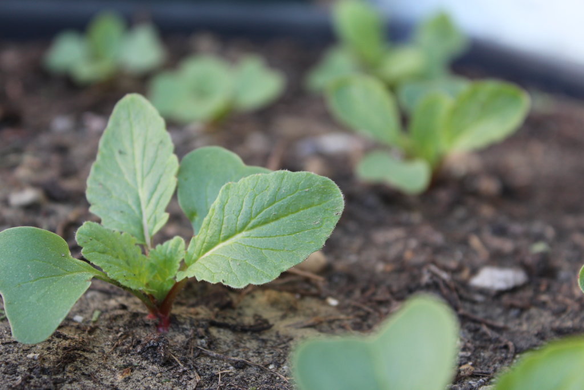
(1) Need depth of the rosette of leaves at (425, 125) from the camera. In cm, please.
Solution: 31.1 centimetres from the camera.
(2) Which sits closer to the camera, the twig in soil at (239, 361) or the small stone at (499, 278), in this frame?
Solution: The twig in soil, I think.
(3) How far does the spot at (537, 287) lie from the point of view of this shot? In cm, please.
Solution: The camera is 25.8 centimetres from the spot at (537, 287).
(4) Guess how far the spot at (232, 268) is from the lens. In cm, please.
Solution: Close to 21.0 centimetres.
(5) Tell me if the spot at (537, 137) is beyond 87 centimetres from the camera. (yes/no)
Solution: No
